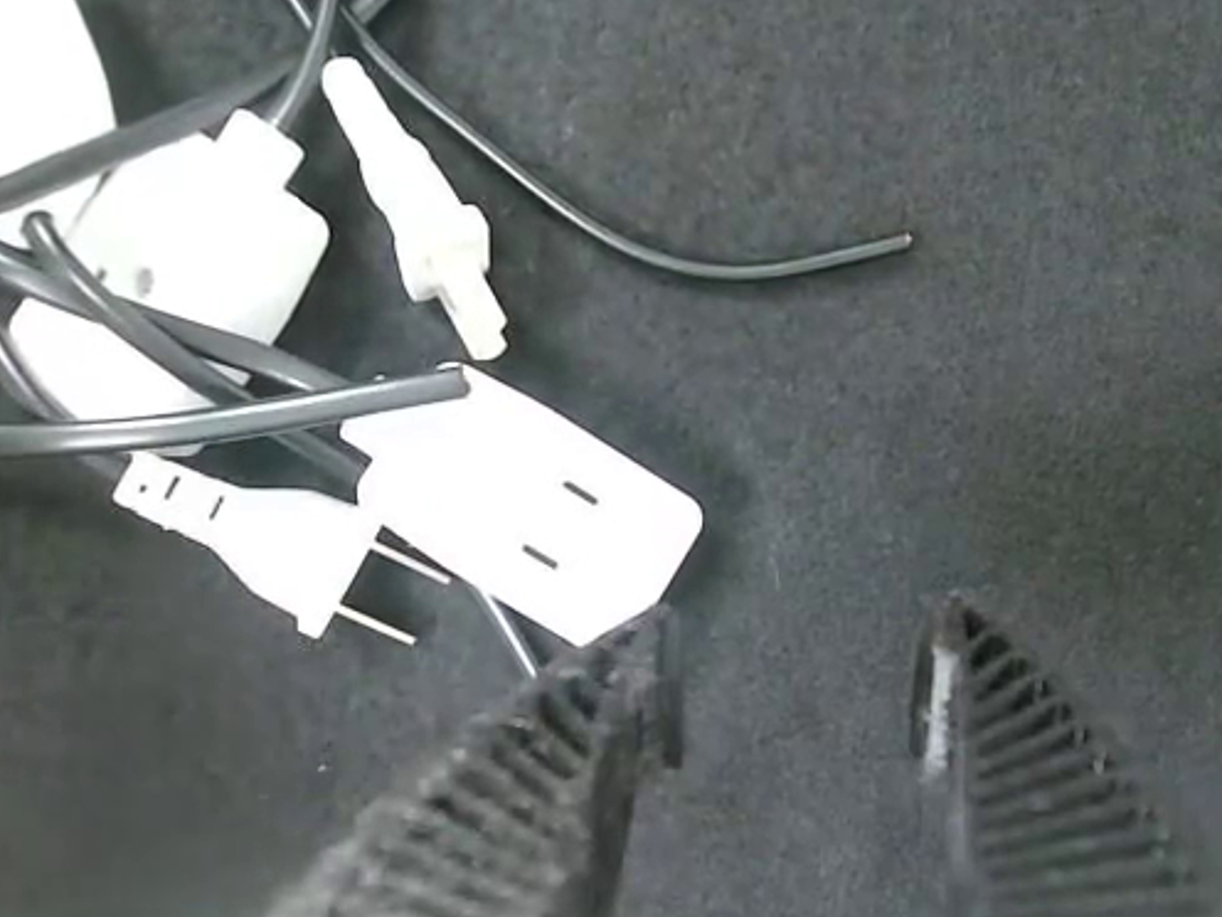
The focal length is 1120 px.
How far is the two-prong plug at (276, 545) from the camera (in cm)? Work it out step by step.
Actual size ≈ 1.9 cm
Edge pixels: (247, 588), (314, 491)
Apparent size = √((314 − 247)² + (588 − 491)²) = 118 px
Depth = focal length × actual size ÷ apparent size = 1120 × 1.9 ÷ 118 = 18.0 cm
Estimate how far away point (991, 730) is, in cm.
10.8
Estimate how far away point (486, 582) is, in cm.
17.6
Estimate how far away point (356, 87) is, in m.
0.183
